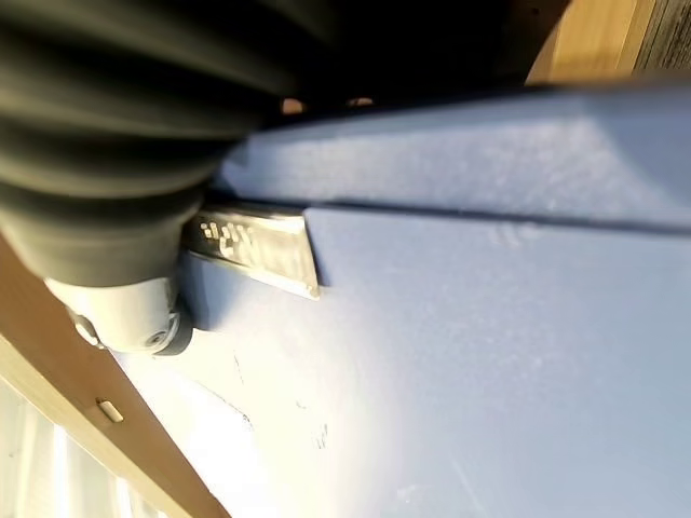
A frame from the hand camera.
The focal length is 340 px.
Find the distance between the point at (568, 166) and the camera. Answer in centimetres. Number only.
4.6

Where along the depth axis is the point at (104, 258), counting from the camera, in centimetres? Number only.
9.5

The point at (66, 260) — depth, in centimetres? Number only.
9.3

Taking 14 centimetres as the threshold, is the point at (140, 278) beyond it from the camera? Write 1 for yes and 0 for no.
0

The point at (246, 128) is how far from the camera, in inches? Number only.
3.0

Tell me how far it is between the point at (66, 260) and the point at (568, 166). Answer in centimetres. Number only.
11.3

